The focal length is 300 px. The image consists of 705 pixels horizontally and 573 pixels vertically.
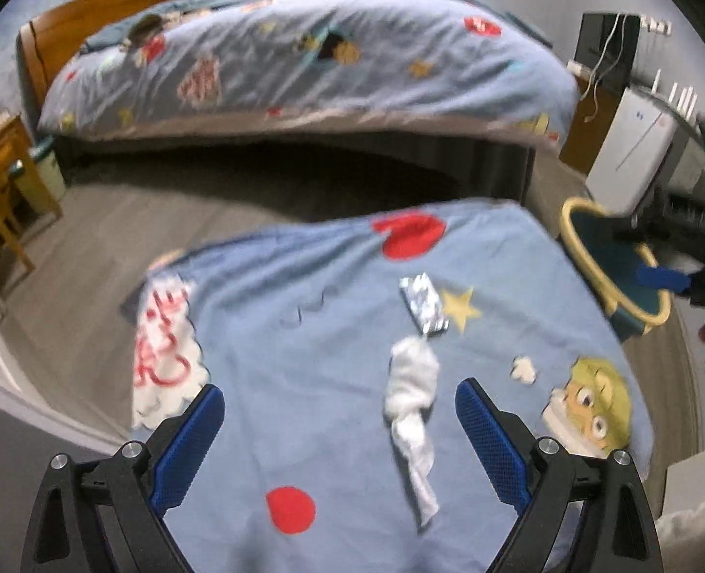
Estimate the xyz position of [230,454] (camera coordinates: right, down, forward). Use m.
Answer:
(-0.089, 0.122, 0.181)

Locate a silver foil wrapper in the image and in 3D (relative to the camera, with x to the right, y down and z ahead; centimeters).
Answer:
[423,306], at (6.6, 1.8, 27.4)

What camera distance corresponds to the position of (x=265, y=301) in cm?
26.7

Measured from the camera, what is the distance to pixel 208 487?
0.161 metres

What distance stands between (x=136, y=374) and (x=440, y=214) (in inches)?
14.72

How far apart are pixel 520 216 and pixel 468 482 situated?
0.358m

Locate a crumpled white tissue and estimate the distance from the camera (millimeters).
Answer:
(412, 415), 197 millimeters

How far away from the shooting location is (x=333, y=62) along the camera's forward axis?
484 mm

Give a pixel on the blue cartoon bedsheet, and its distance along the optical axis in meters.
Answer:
(322, 371), 0.233 meters

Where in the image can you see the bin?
(609, 264)

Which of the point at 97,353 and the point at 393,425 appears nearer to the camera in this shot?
the point at 393,425

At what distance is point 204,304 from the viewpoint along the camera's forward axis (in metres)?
0.250

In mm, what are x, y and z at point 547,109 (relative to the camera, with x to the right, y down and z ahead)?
(313, -287, 341)

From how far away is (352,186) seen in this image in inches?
30.92

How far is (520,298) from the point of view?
0.969 feet

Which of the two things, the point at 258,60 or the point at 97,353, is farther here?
the point at 258,60

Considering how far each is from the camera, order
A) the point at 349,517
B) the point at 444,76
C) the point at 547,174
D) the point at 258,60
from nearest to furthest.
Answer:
the point at 349,517, the point at 444,76, the point at 258,60, the point at 547,174

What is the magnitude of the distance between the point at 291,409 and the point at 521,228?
1.191 ft

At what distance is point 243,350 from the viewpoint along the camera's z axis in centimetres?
23.5

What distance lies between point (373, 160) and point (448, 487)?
0.871 meters

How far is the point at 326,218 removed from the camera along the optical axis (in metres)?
0.701
